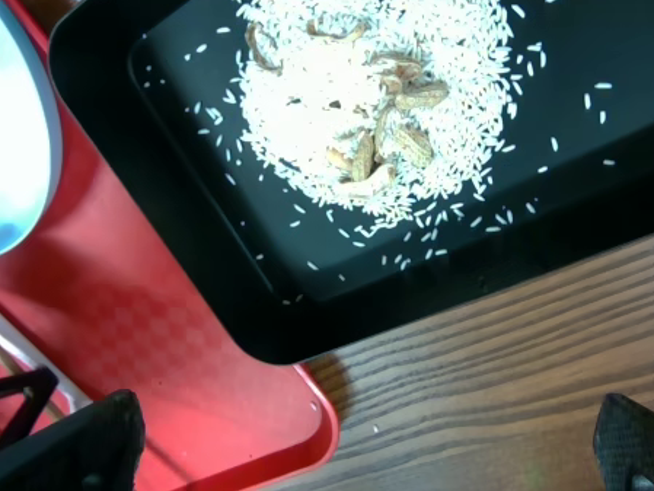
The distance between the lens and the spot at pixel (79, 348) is 34.1 centimeters.
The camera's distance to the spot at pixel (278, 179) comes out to 24.9 centimeters.
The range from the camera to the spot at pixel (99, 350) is 33.7 centimeters.
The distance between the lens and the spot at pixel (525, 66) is 19.7 centimeters.
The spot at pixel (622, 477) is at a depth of 8.1 centimeters.
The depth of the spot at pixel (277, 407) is 31.8 centimeters.
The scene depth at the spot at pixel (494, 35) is 19.4 centimeters.
